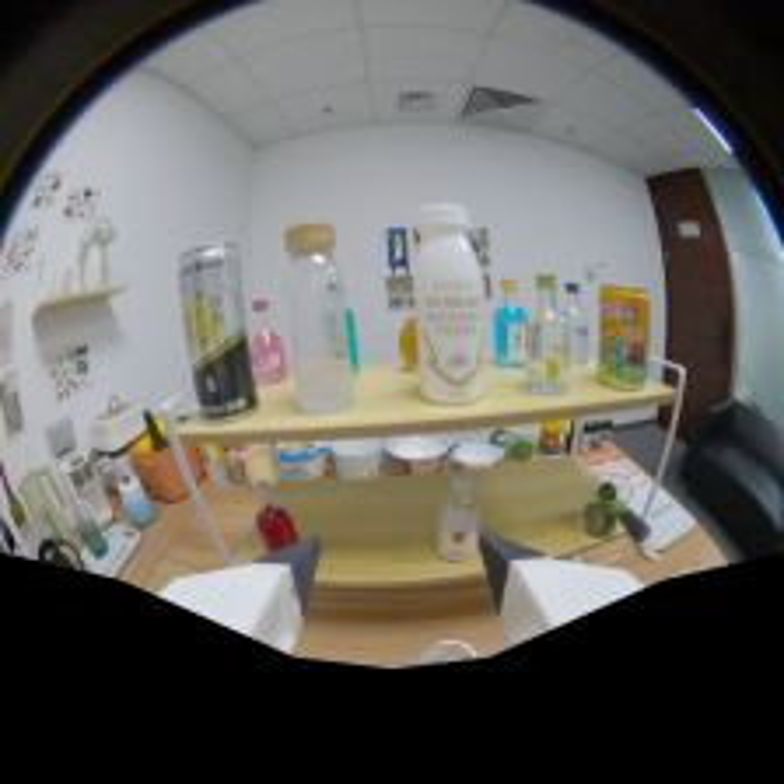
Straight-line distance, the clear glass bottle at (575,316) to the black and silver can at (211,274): 14.5 inches.
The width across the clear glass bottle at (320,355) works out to 1.5 inches.
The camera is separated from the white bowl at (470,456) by 27.9 inches.
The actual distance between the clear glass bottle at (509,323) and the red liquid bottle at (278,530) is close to 12.5 inches.
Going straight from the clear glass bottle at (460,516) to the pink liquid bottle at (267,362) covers 10.1 inches.
